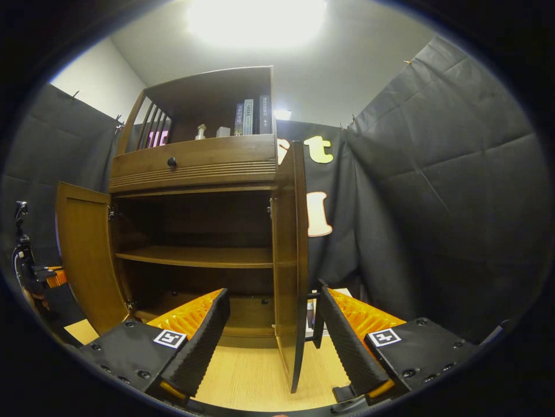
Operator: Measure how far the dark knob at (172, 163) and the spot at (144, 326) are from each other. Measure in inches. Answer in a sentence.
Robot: The dark knob at (172, 163) and the spot at (144, 326) are 18.6 inches apart.
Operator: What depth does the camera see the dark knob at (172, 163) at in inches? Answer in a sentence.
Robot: Relative to the camera, the dark knob at (172, 163) sits at a depth of 16.9 inches.
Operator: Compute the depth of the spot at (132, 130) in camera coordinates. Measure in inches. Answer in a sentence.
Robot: The estimated depth of the spot at (132, 130) from the camera is 20.1 inches.
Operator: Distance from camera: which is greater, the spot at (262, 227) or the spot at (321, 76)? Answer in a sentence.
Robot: Of the two, the spot at (262, 227) and the spot at (321, 76), the farther is the spot at (321, 76).
